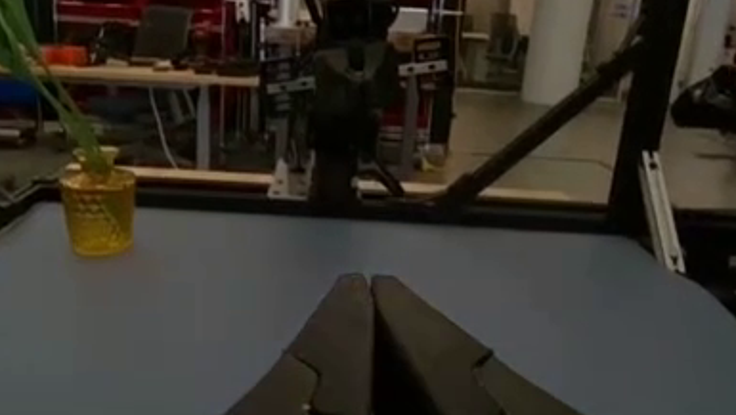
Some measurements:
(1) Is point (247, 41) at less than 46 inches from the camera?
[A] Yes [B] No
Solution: [B] No
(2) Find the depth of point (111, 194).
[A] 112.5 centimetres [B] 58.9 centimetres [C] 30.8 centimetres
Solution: [B] 58.9 centimetres
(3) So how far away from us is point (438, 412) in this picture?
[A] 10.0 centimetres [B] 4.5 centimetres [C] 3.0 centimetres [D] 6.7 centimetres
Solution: [D] 6.7 centimetres
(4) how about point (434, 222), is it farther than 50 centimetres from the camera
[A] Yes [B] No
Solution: [A] Yes
